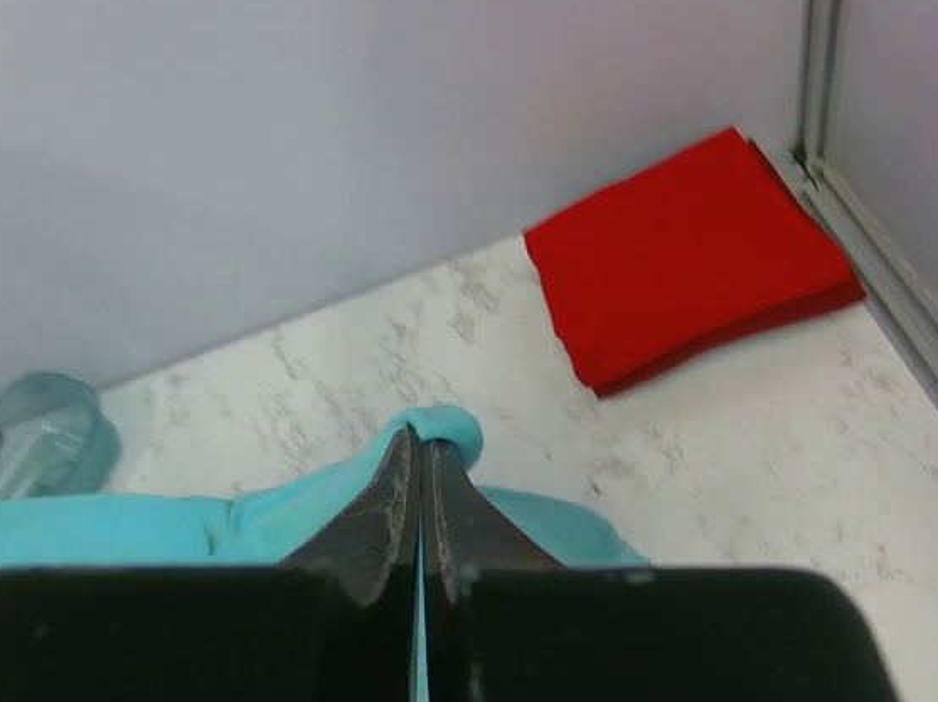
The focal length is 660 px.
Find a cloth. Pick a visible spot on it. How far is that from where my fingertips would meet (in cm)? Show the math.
Where the fingertips would meet: at (421, 447), depth ~ 14.9 cm
Cloth: at (692, 256), depth ~ 58.7 cm
Ahead = object depth - fingertip depth = 58.7 - 14.9 = 43.8 cm
Right of the fingertips ~ 23.8 cm
Down from the fingertips ~ -10.9 cm
Straight-line distance = sqrt(ahead**2 + right**2 + down**2) = sqrt(43.8**2 + 23.8**2 + (-10.9)**2) = 51.0 cm
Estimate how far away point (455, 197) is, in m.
0.75
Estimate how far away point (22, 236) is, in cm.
72.9
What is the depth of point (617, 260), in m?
0.62
